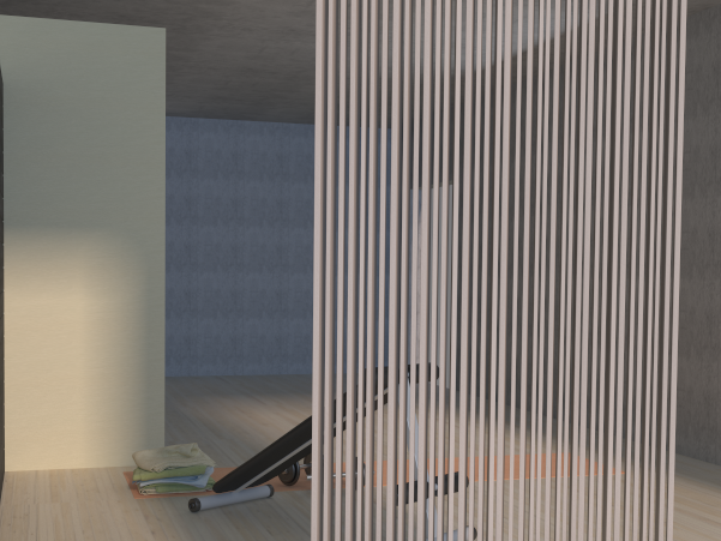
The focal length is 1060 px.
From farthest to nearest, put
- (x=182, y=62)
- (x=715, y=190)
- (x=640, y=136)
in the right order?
(x=182, y=62)
(x=640, y=136)
(x=715, y=190)

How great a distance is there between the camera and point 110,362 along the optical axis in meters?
6.07

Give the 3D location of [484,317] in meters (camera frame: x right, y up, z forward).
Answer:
(0.34, -0.13, 2.92)

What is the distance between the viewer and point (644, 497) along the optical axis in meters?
3.07

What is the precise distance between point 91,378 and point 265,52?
310 cm

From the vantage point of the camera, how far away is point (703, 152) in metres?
6.55

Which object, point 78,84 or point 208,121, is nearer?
point 78,84

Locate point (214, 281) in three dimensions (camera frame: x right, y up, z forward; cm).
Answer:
(-158, -12, 1153)

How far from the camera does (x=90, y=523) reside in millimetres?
4697

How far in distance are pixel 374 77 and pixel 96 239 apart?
3.59 metres

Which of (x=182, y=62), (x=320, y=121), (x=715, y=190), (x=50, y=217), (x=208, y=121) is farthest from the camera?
(x=208, y=121)

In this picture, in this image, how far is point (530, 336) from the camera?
878cm

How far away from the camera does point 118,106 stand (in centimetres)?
609

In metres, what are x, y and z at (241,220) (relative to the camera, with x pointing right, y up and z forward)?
(-1.29, 0.54, 11.62)

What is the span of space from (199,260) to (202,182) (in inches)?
32.9

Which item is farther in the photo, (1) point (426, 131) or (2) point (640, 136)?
(2) point (640, 136)

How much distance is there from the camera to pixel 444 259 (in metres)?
2.88

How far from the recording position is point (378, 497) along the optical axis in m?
2.83

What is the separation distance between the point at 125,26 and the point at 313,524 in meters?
4.09

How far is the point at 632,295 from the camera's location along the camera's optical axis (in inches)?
120

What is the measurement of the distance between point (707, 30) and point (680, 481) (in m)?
2.75

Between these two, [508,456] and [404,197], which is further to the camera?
[508,456]

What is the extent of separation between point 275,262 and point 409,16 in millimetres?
8950
